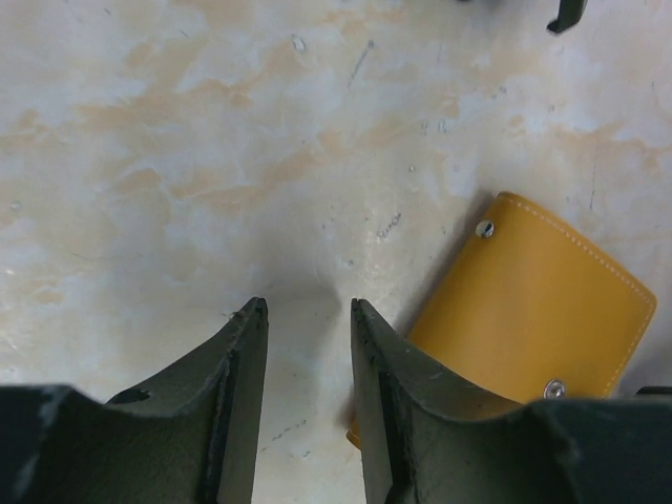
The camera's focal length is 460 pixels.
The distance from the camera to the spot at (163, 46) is 5.5 in.
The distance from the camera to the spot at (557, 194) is 7.2 in.
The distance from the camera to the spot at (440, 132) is 6.6 in.
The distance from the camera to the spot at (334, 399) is 6.5 in.
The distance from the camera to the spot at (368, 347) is 4.2 in.
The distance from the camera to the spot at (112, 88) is 5.4 in.
